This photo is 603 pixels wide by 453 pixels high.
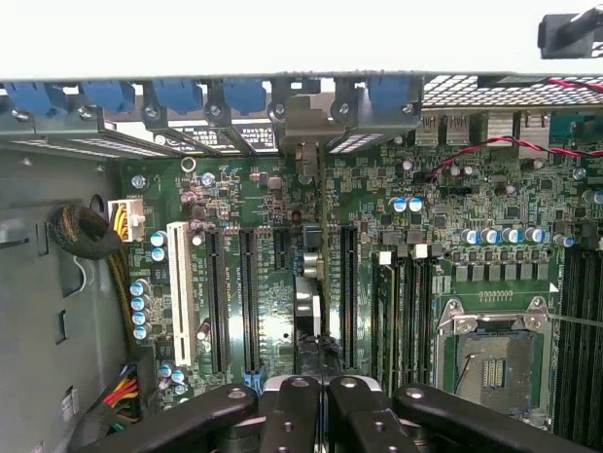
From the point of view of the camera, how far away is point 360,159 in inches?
9.15

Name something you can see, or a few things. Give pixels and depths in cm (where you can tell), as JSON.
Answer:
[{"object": "motherboard", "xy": [377, 230], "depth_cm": 23.7}, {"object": "gpu", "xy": [310, 307]}]

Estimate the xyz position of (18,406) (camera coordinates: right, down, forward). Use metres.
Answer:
(-0.112, 0.071, 0.147)

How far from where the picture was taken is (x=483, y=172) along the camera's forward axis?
0.236 metres

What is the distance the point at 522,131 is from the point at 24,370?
0.261m

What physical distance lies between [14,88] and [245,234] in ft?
0.455

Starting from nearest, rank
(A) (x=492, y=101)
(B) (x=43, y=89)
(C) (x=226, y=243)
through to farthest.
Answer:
(B) (x=43, y=89), (A) (x=492, y=101), (C) (x=226, y=243)

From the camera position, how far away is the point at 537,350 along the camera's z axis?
0.811 feet

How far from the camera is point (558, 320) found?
0.807 ft

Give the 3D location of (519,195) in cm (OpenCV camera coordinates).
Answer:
(13.6, -1.9, 23.8)

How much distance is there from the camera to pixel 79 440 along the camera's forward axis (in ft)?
0.583

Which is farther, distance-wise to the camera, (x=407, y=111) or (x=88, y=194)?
(x=88, y=194)

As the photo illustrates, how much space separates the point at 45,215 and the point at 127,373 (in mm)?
101

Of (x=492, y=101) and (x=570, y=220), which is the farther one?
(x=570, y=220)

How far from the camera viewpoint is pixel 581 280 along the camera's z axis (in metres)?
0.244

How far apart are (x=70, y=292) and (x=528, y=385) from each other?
0.280 m

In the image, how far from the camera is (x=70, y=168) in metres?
0.187

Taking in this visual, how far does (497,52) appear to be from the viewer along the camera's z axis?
0.082 m
